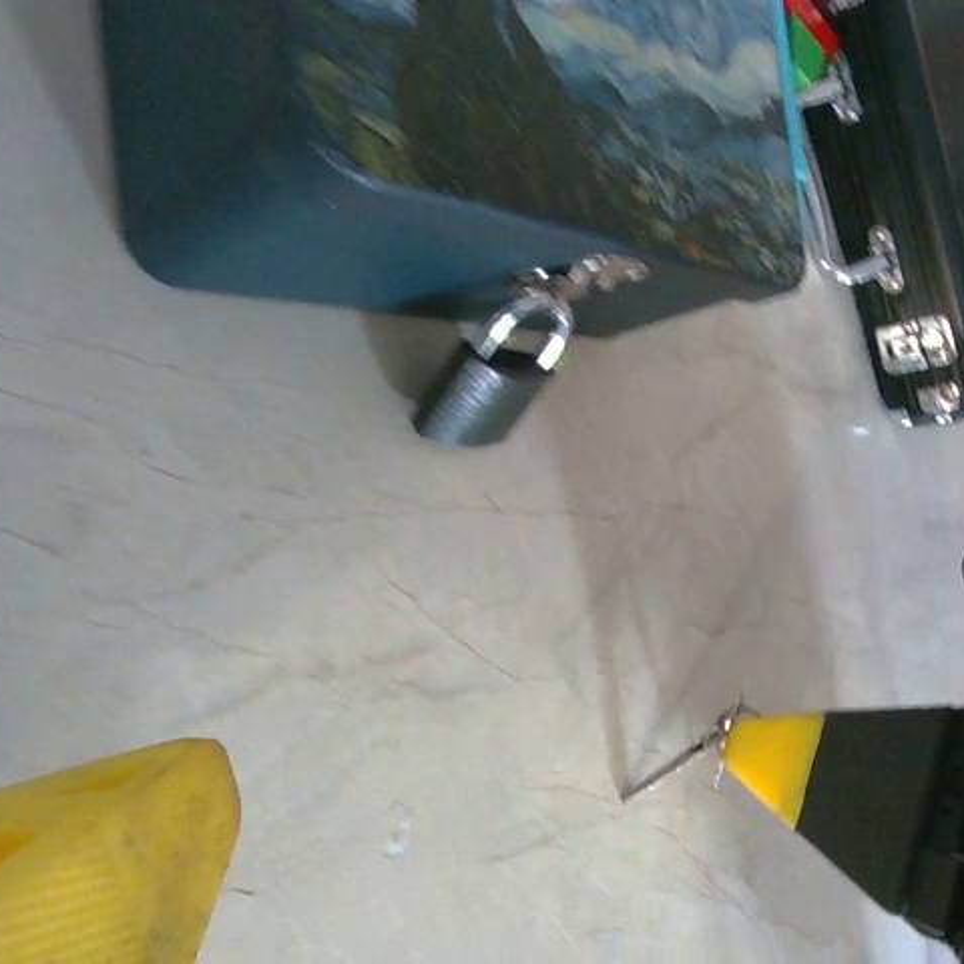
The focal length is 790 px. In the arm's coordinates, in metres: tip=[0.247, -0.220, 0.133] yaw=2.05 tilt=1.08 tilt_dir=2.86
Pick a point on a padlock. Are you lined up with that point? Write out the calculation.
Padlock: pixel (489, 380)
Spot straight below the gripper: (170, 738)
Offset right in the image ~ 0.056 m
Offset up in the image ~ 0.086 m
Image right, in the arm's axes = (cos(yaw), sin(yaw)) = (cos(2.05), sin(2.05)) = (-0.461, 0.887)
Image up, in the arm's axes = (-sin(yaw), cos(yaw)) = (-0.887, -0.461)
Move = offset right * image right + offset up * image up = 0.056 * (-0.461, 0.887) + 0.086 * (-0.887, -0.461) = (-0.102, 0.010) m
Target = tip + move = (0.247, -0.220) + (-0.102, 0.010) = (0.145, -0.210) m
Distance to move = sqrt((-0.102)**2 + 0.010**2) = 0.102 m
Lined up (within 0.02 m)? 0.102 >= 0.02, so no
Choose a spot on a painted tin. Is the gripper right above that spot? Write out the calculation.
Painted tin: pixel (370, 139)
Spot straight below the gripper: (170, 738)
Offset right in the image ~ -0.015 m (measured parallel to the ground, though from here the point appears right of the landing spot)
Offset up in the image ~ 0.095 m
Image right, in the arm's axes = (cos(yaw), sin(yaw)) = (cos(2.05), sin(2.05)) = (-0.461, 0.887)
Image up, in the arm's axes = (-sin(yaw), cos(yaw)) = (-0.887, -0.461)
Move = offset right * image right + offset up * image up = -0.015 * (-0.461, 0.887) + 0.095 * (-0.887, -0.461) = (-0.077, -0.057) m
Target = tip + move = (0.247, -0.220) + (-0.077, -0.057) = (0.170, -0.277) m
Distance to move = sqrt((-0.077)**2 + (-0.057)**2) = 0.096 m
Lined up (within 0.02 m)? 0.096 >= 0.02, so no
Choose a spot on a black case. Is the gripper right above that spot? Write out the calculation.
Black case: pixel (936, 183)
Spot straight below the gripper: (170, 738)
Offset right in the image ~ 0.322 m
Offset up in the image ~ 0.263 m
Image right, in the arm's axes = (cos(yaw), sin(yaw)) = (cos(2.05), sin(2.05)) = (-0.461, 0.887)
Image up, in the arm's axes = (-sin(yaw), cos(yaw)) = (-0.887, -0.461)
Move = offset right * image right + offset up * image up = 0.322 * (-0.461, 0.887) + 0.263 * (-0.887, -0.461) = (-0.382, 0.164) m
Target = tip + move = (0.247, -0.220) + (-0.382, 0.164) = (-0.135, -0.056) m
Distance to move = sqrt((-0.382)**2 + 0.164**2) = 0.416 m
Lined up (within 0.02 m)? 0.416 >= 0.02, so no
